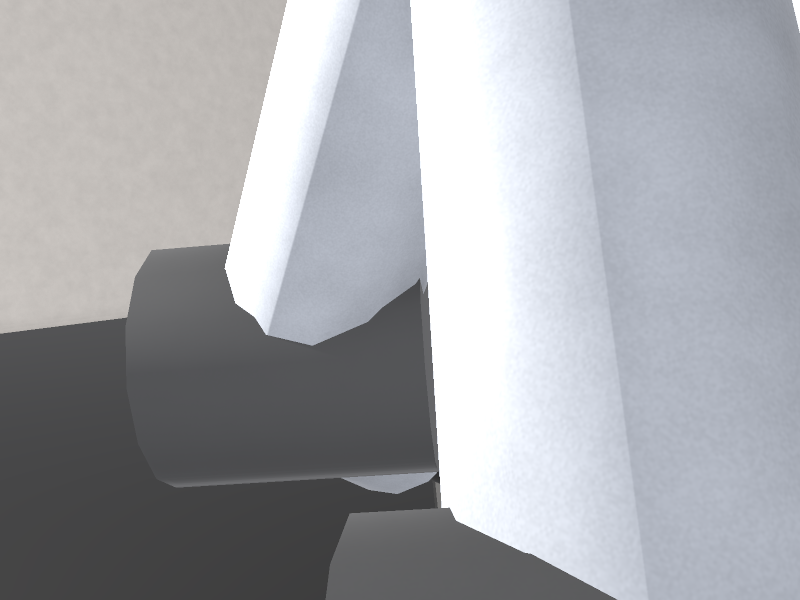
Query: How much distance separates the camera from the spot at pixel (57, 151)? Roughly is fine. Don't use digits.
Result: three thousand five hundred fifty-four millimetres
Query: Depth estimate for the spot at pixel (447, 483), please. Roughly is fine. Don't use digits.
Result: one hundred forty-one millimetres
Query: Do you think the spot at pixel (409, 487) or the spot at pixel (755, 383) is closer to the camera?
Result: the spot at pixel (755, 383)
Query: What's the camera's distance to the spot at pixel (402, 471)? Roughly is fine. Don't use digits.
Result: three hundred nineteen millimetres
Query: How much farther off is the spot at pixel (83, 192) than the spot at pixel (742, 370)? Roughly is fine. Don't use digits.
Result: three thousand five hundred sixteen millimetres
